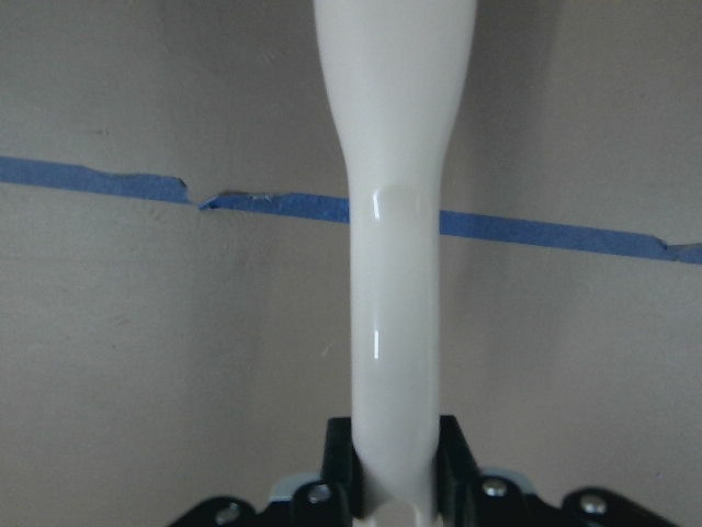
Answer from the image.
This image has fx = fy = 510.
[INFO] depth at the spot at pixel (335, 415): 0.23 m
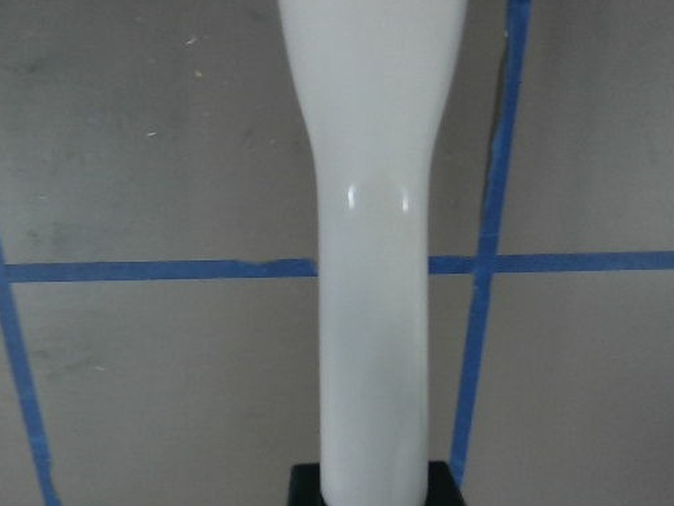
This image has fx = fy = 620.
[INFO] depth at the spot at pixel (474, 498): 0.37 m
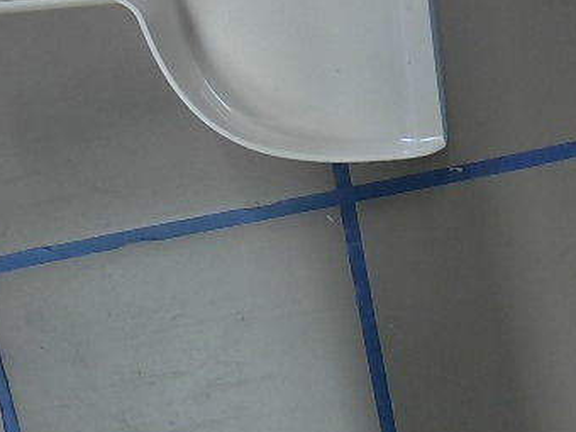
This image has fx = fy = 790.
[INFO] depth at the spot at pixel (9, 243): 0.50 m
